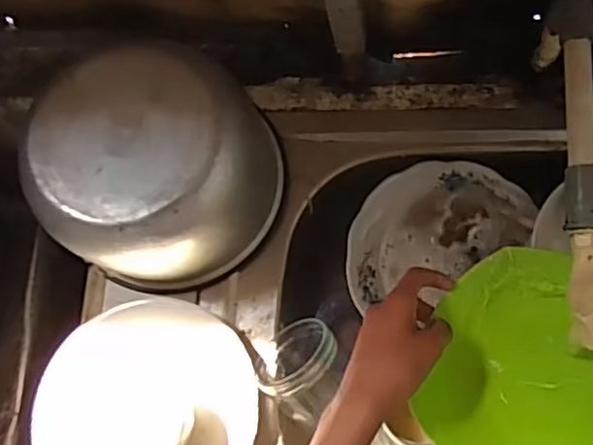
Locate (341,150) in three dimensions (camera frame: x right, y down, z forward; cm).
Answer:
(4.9, -7.7, 66.0)

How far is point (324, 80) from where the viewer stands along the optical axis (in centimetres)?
68.9

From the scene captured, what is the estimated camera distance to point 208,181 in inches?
21.14

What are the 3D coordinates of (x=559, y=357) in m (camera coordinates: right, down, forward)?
(0.229, 0.116, 0.536)

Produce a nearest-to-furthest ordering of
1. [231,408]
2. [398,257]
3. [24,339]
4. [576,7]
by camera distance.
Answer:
1. [576,7]
2. [231,408]
3. [398,257]
4. [24,339]

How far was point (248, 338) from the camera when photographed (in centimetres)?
61.6

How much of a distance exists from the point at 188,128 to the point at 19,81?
35.7 centimetres

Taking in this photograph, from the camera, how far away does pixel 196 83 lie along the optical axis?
0.550 meters

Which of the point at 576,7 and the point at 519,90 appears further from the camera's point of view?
the point at 519,90

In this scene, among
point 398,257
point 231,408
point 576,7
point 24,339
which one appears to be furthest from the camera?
point 24,339

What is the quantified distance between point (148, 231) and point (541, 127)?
0.416 meters

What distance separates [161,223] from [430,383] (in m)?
0.261

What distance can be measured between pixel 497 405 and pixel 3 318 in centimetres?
62.5

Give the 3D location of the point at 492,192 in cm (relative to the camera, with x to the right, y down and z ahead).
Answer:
(20.1, -3.1, 62.8)

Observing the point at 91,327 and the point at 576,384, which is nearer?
the point at 576,384

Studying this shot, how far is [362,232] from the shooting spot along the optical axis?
627mm

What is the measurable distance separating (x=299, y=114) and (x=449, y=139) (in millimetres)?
163

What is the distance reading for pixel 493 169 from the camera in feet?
2.125

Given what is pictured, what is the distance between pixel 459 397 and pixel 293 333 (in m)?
0.163

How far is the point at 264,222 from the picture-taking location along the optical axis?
2.061ft

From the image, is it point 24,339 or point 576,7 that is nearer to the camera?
point 576,7

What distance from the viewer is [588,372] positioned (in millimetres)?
524

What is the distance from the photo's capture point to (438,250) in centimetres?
63.2
